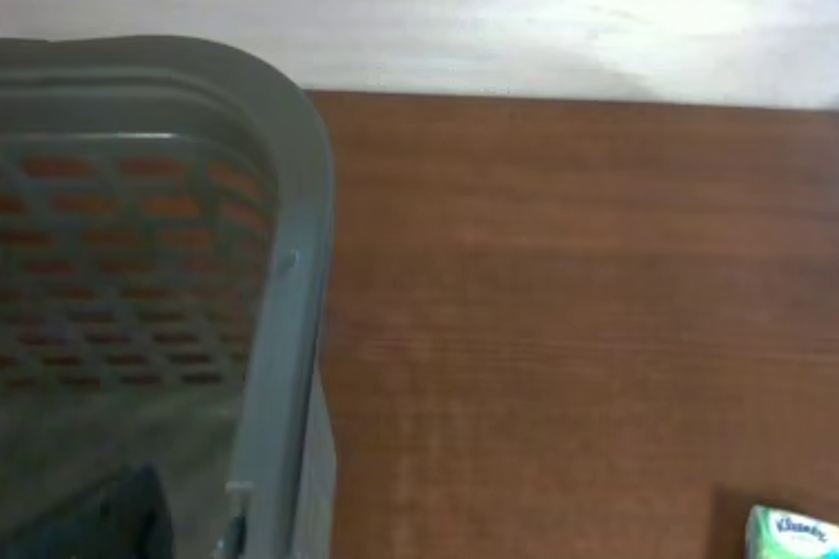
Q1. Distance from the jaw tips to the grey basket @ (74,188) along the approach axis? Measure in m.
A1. Close to 0.190 metres.

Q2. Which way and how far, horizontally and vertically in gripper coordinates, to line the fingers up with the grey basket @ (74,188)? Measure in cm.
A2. Move the gripper 17.7 centimetres to the left and 3.2 centimetres down.

